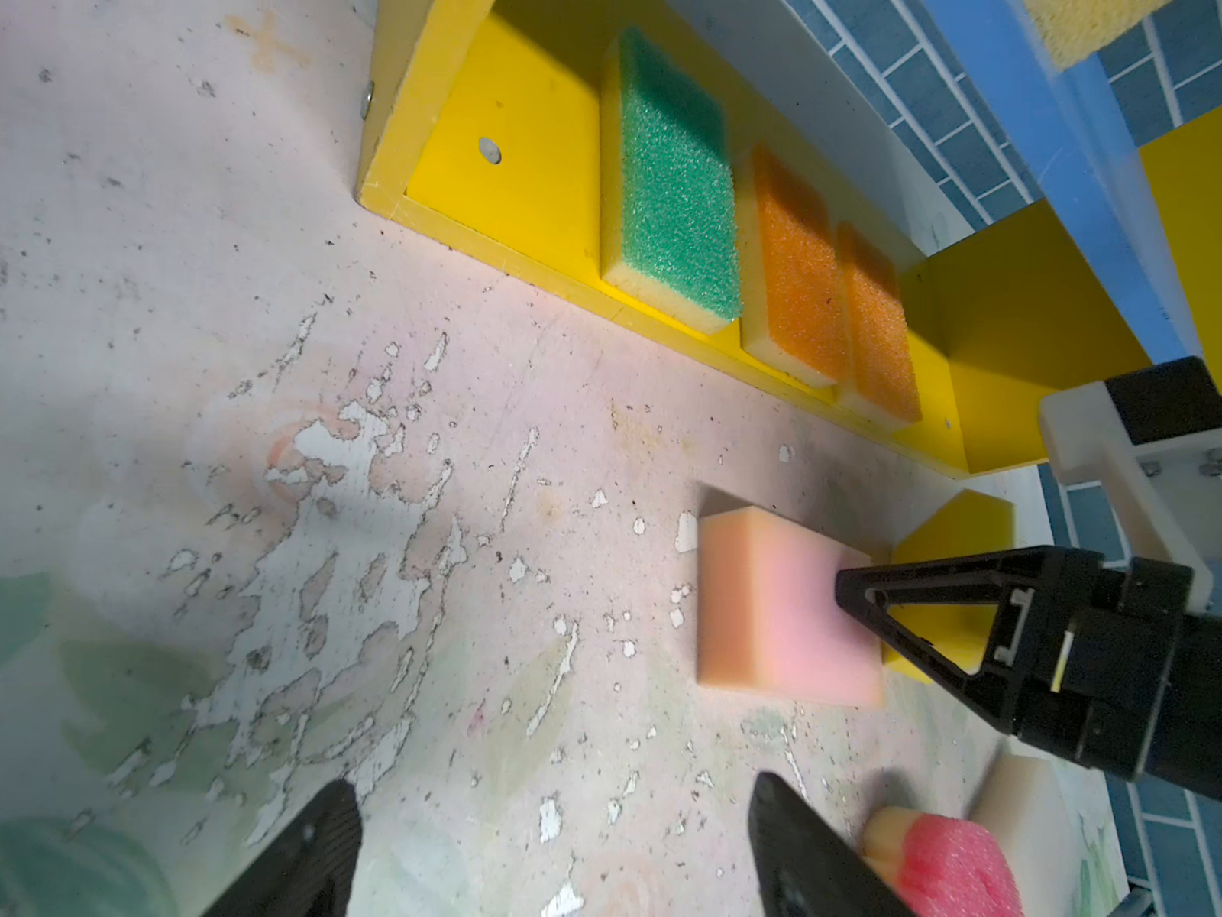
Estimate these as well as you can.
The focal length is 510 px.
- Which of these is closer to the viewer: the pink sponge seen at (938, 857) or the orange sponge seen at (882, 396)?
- the pink sponge
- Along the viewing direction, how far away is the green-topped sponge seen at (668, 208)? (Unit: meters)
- 0.220 m
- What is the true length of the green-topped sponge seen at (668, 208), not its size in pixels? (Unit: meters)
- 0.118 m
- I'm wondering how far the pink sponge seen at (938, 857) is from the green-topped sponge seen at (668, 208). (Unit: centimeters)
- 30.9 cm
